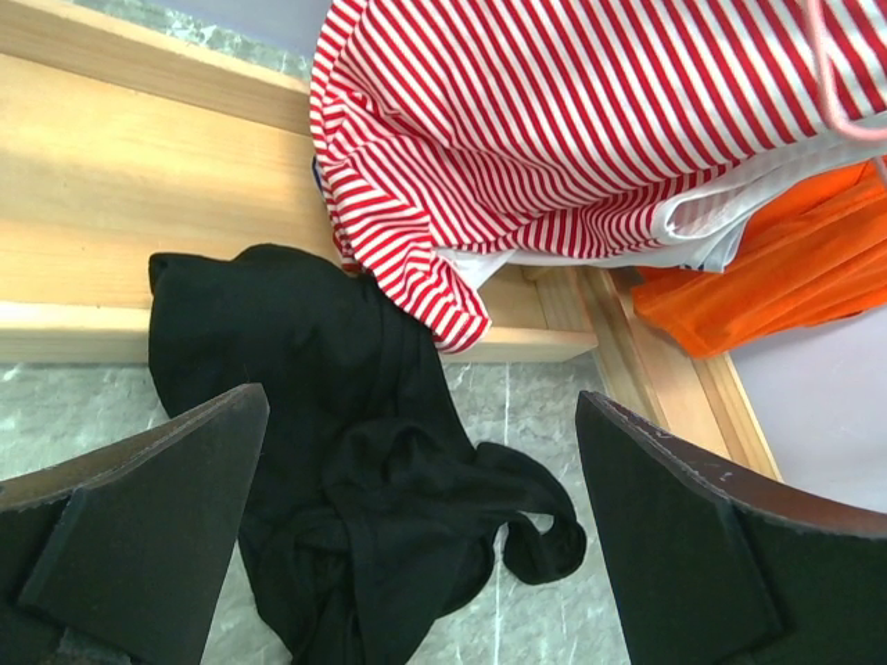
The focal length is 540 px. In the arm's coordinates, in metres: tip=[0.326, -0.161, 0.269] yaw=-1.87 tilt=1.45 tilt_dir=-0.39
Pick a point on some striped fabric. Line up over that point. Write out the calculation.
Striped fabric: pixel (481, 125)
Where the gripper would land: (187, 537)
Error right in the picture ≈ 0.085 m
Error up in the picture ≈ 0.249 m
Picture right, in the arm's axes = (cos(yaw), sin(yaw)) = (cos(-1.87), sin(-1.87)) = (-0.295, -0.956)
Picture up, in the arm's axes = (-sin(yaw), cos(yaw)) = (0.956, -0.295)
Move = error right · picture right + error up · picture up = 0.085 · (-0.295, -0.956) + 0.249 · (0.956, -0.295) = (0.213, -0.155) m
New position = tip + move = (0.326, -0.161) + (0.213, -0.155) = (0.539, -0.316) m
Distance to move = √(0.213² + (-0.155)²) = 0.263 m
Lined up before the move (within 0.02 m)? 0.263 ≥ 0.02, so no
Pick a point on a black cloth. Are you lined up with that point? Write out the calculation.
Black cloth: pixel (377, 509)
Where the gripper would land: (187, 537)
Error right in the picture ≈ 0.104 m
Error up in the picture ≈ 0.025 m
Picture right, in the arm's axes = (cos(yaw), sin(yaw)) = (cos(-1.87), sin(-1.87)) = (-0.295, -0.956)
Picture up, in the arm's axes = (-sin(yaw), cos(yaw)) = (0.956, -0.295)
Move = error right · picture right + error up · picture up = 0.104 · (-0.295, -0.956) + 0.025 · (0.956, -0.295) = (-0.007, -0.107) m
New position = tip + move = (0.326, -0.161) + (-0.007, -0.107) = (0.319, -0.268) m
Distance to move = √((-0.007)² + (-0.107)²) = 0.107 m
Lined up (within 0.02 m)? 0.107 ≥ 0.02, so no
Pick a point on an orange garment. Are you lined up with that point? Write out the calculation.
Orange garment: pixel (808, 266)
Where the gripper would land: (187, 537)
Error right in the picture ≈ 0.355 m
Error up in the picture ≈ 0.208 m
Picture right, in the arm's axes = (cos(yaw), sin(yaw)) = (cos(-1.87), sin(-1.87)) = (-0.295, -0.956)
Picture up, in the arm's axes = (-sin(yaw), cos(yaw)) = (0.956, -0.295)
Move = error right · picture right + error up · picture up = 0.355 · (-0.295, -0.956) + 0.208 · (0.956, -0.295) = (0.094, -0.401) m
New position = tip + move = (0.326, -0.161) + (0.094, -0.401) = (0.420, -0.562) m
Distance to move = √(0.094² + (-0.401)²) = 0.412 m
Lined up (within 0.02 m)? 0.412 ≥ 0.02, so no
